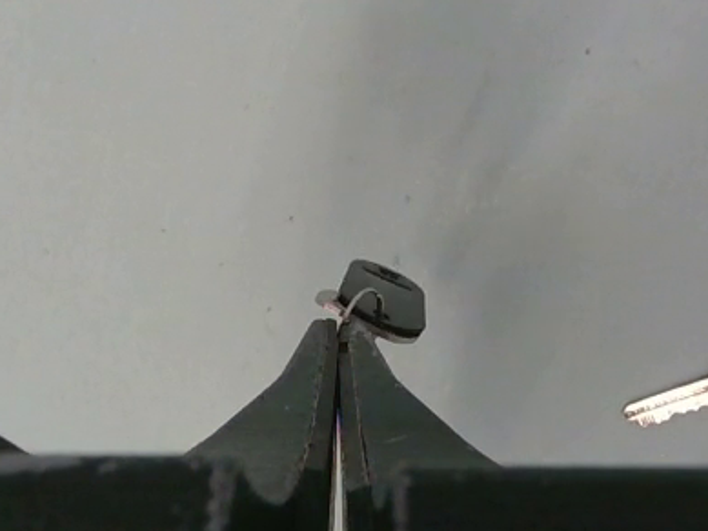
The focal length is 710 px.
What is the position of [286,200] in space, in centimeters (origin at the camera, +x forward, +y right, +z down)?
(24.9, -2.4, -2.3)

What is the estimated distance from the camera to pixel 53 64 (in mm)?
272

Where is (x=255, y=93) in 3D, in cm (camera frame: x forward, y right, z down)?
(24.9, -3.5, -6.0)

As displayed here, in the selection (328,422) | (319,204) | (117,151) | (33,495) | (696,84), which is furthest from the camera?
(117,151)

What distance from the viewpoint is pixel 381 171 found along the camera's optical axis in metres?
0.238

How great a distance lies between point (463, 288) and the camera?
23.3cm

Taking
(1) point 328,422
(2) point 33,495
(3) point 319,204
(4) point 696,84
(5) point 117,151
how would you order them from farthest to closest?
(5) point 117,151, (3) point 319,204, (4) point 696,84, (1) point 328,422, (2) point 33,495

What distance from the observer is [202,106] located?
255mm

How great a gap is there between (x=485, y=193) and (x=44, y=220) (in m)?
0.172

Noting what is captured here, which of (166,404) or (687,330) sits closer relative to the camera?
(687,330)

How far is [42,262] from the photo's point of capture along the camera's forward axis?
280 millimetres

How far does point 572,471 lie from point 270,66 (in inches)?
9.06

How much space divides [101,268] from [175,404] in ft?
0.196

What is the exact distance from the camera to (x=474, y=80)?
228 millimetres

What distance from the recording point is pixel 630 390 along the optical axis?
22.1cm

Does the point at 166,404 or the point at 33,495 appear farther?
the point at 166,404

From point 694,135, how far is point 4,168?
252 millimetres

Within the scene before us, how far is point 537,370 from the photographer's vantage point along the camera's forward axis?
8.99 inches

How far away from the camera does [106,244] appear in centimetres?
27.1

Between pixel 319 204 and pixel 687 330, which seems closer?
pixel 687 330

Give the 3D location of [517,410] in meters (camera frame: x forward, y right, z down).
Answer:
(0.231, 0.053, 0.047)

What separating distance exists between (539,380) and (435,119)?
91 millimetres

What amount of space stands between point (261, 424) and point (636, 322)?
0.162 m
